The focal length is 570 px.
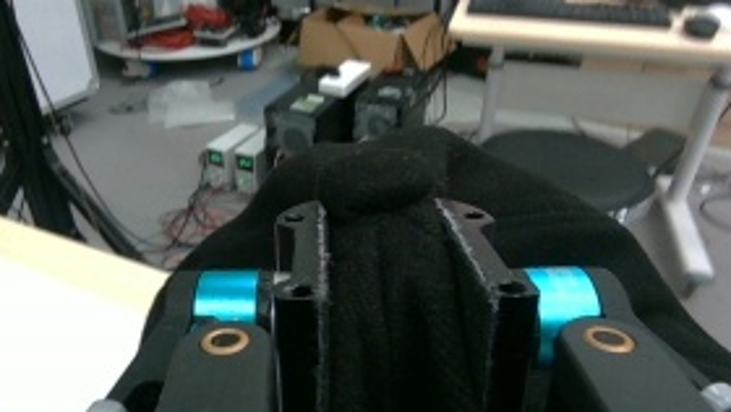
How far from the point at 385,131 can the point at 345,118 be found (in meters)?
0.12

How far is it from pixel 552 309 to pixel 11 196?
5.265 feet

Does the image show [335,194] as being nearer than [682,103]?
Yes

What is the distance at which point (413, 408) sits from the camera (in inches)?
3.51

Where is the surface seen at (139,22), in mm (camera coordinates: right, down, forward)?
(-1155, -939, 2825)

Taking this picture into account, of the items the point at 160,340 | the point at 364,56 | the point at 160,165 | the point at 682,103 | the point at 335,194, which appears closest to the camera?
the point at 160,340

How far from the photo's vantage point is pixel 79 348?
444 millimetres

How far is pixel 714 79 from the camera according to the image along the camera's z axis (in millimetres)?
1552

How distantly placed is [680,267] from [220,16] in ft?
7.58

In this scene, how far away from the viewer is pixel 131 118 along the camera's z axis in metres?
2.38

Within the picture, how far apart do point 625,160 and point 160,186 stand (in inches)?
56.95

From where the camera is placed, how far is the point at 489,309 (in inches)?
3.08

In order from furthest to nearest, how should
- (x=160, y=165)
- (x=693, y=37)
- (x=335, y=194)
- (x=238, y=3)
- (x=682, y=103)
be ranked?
(x=238, y=3) → (x=160, y=165) → (x=682, y=103) → (x=693, y=37) → (x=335, y=194)

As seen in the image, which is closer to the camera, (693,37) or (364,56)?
(693,37)

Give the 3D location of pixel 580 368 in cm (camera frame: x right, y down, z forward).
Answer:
(2.4, 1.8, 6.4)

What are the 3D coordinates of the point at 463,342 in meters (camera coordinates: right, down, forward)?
(0.015, 0.022, 0.090)

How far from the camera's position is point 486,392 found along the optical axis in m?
0.08

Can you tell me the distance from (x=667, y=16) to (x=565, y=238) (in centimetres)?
137.0

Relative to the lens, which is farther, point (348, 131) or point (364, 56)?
point (364, 56)

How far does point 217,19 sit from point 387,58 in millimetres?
946

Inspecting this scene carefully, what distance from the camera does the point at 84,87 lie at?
229.3 cm

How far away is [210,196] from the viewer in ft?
6.08

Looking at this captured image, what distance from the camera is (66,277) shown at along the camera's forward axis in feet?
1.73
